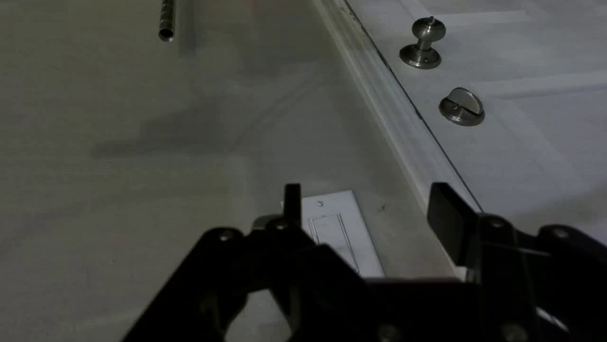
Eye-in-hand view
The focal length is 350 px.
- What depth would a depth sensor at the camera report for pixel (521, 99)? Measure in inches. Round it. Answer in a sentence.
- It's roughly 20 inches from the lens.
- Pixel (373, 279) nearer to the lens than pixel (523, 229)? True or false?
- true
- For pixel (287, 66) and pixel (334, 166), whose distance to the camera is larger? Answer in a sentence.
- Pixel (287, 66) is further.
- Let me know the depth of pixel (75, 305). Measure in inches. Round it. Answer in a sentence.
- It's roughly 12 inches from the lens.
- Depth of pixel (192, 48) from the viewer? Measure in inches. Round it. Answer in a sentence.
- The depth is 21 inches.
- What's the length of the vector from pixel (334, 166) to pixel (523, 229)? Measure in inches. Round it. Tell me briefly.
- Roughly 8 inches.
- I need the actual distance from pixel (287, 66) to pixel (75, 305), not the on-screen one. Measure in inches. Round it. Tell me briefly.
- Around 16 inches, point to point.
